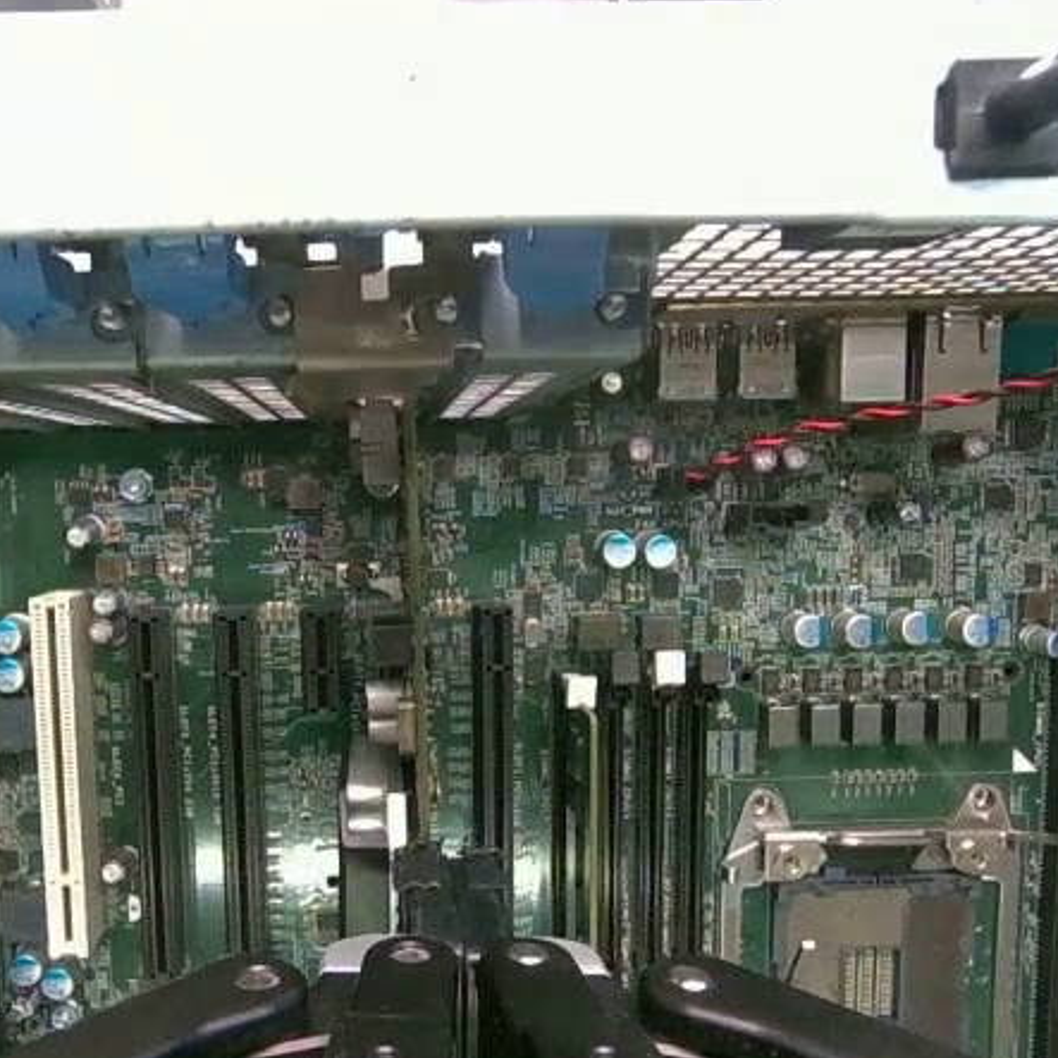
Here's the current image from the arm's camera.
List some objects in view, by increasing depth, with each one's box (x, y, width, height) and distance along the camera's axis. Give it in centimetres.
1. blue plastic clip: [124, 236, 124, 91], 10.3 cm
2. blue plastic clip: [502, 227, 109, 83], 10.4 cm
3. white expansion slot: [29, 590, 74, 370], 21.2 cm
4. black memory slot: [129, 609, 57, 368], 21.8 cm
5. blue capacitor: [597, 530, 41, 41], 21.9 cm
6. black memory slot: [470, 607, 43, 262], 22.2 cm
7. black memory slot: [301, 607, 43, 107], 22.4 cm
8. black memory slot: [213, 607, 57, 346], 22.6 cm
9. black memory slot: [662, 685, 45, 268], 22.7 cm
10. black memory slot: [628, 676, 38, 294], 22.9 cm

